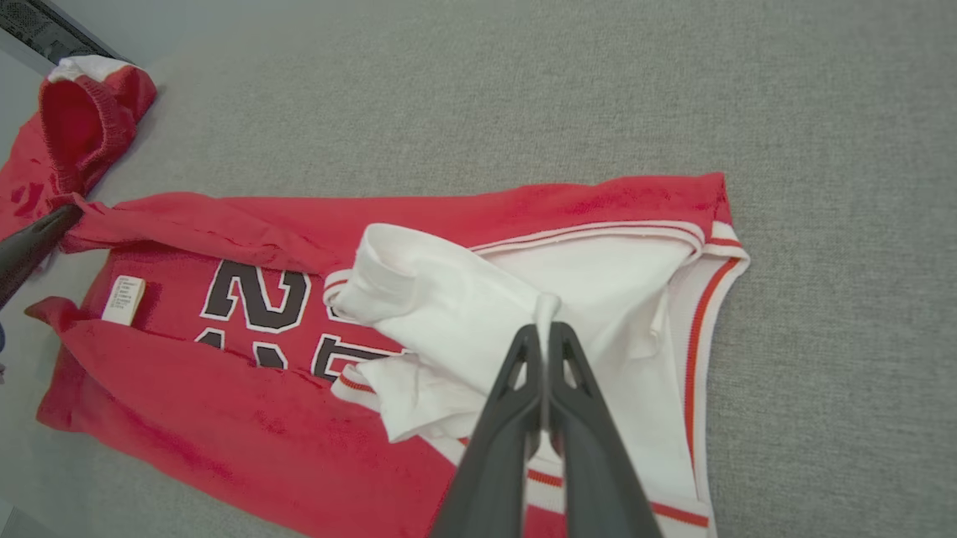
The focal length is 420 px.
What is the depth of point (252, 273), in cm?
25.0
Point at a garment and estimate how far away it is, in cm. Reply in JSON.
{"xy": [203, 387], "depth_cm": 22.7}
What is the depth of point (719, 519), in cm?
15.0
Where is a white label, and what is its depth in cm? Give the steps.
Pixel: (128, 288)
Edge pixels: (115, 322), (133, 277)
Apparent span = sqrt((133 - 115)^2 + (322 - 277)^2) = 48 px
Real span ≈ 3.2 cm
Distance = focal length * real span / apparent span = 420 * 3.2 / 48 = 28.0 cm
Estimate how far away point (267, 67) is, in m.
0.35
